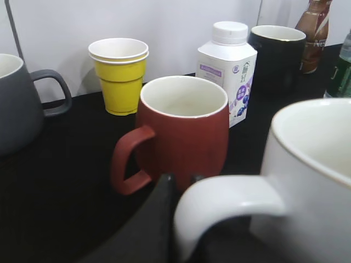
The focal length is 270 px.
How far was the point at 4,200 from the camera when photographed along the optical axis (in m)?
0.23

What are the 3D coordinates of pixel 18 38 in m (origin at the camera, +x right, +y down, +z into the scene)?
(-0.188, -0.100, 0.325)

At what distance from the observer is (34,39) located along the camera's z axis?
1.092ft

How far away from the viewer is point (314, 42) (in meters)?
0.47

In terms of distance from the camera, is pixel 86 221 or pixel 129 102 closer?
pixel 86 221

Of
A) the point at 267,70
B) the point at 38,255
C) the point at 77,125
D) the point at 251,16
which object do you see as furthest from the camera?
the point at 251,16

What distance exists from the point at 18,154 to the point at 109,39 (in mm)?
179

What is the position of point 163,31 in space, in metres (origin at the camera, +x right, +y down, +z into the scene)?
(-0.018, -0.139, 0.414)

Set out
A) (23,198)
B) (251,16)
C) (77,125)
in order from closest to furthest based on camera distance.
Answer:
(23,198) → (77,125) → (251,16)

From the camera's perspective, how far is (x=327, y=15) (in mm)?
452

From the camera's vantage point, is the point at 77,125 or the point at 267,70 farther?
the point at 267,70

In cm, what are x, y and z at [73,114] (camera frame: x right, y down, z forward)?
(-13.0, -1.0, 34.5)

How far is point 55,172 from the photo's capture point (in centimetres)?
25.5

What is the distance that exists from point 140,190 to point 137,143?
0.06 m

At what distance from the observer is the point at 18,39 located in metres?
0.33

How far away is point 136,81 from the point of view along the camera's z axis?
33.1 centimetres

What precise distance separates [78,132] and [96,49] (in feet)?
0.34

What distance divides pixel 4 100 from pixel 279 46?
0.34 metres

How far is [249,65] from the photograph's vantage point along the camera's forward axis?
0.31m

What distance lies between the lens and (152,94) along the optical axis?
25.1 cm

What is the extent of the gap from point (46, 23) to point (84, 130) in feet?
0.46

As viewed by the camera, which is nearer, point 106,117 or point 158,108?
point 158,108

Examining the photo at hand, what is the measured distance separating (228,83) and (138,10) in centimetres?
17.7
